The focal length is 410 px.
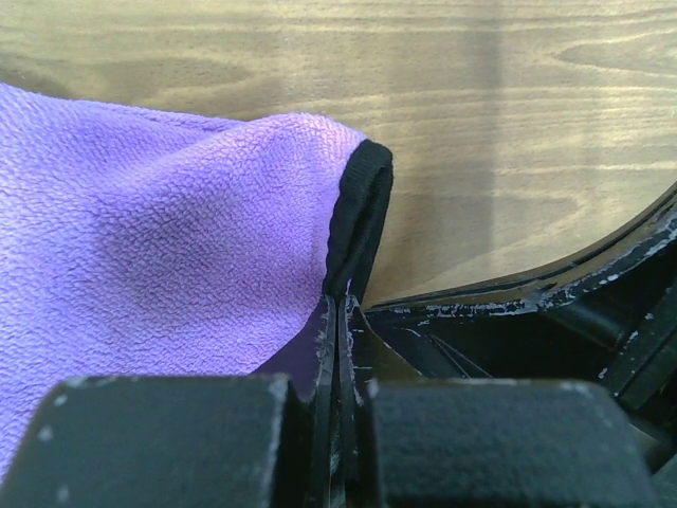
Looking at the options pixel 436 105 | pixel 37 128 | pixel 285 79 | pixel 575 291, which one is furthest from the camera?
pixel 436 105

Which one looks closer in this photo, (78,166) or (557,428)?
(557,428)

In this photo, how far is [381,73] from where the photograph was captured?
0.164 meters

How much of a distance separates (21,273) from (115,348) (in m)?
0.036

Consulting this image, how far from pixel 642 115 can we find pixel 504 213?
99 millimetres

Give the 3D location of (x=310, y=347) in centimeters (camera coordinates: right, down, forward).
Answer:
(-0.7, 2.2, 9.5)

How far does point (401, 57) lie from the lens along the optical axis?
16.6 cm

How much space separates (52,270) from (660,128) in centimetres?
28.7

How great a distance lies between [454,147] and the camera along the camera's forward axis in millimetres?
179

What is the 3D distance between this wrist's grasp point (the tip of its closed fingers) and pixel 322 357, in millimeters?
61

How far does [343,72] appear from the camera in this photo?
0.159 meters

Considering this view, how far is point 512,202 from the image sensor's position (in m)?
0.194

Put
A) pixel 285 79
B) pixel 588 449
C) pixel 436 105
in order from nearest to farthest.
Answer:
pixel 588 449
pixel 285 79
pixel 436 105

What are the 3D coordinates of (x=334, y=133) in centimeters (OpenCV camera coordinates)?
(-0.2, -4.1, 14.1)

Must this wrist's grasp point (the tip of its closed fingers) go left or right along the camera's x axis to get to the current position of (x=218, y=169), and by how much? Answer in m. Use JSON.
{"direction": "left", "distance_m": 0.037}

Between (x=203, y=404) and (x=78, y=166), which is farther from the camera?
(x=78, y=166)

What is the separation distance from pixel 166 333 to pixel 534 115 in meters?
0.183

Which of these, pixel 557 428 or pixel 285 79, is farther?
pixel 285 79

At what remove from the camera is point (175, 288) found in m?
0.140

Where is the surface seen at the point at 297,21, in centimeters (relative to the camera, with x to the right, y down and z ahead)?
(-1.6, -8.5, 15.1)

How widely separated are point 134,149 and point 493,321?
0.400 feet

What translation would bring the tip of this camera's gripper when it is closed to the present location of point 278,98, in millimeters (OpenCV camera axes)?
(-21, -75, 3)

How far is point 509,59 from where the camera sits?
183 mm

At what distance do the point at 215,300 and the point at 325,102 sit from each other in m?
0.085

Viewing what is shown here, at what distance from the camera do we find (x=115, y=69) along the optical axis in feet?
0.441

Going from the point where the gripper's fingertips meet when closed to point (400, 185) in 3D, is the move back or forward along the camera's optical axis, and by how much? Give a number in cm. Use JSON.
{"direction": "forward", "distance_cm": 2.4}

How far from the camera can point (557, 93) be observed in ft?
0.636
